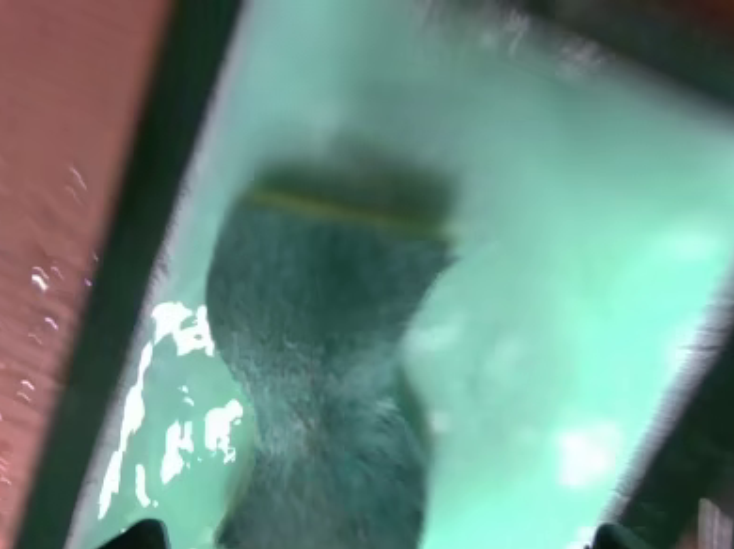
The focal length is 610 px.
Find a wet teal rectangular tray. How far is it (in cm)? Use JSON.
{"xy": [627, 187], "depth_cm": 18.4}
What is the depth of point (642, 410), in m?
0.204
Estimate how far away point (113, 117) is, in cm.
18.3
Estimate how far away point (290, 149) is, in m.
0.180
